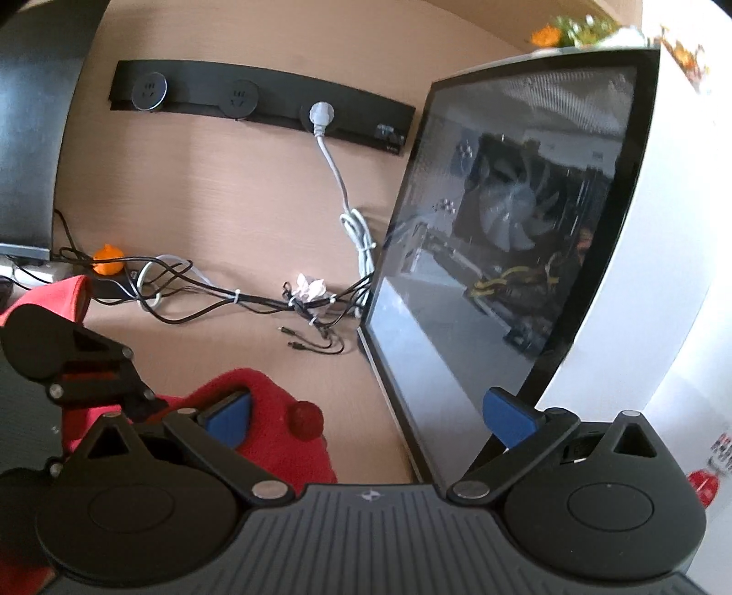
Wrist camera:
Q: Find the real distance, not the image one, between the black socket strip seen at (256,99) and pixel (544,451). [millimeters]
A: About 493 millimetres.
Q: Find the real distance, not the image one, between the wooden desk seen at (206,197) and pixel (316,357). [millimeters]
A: About 300 millimetres.
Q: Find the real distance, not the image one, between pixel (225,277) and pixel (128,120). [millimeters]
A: About 311 millimetres.
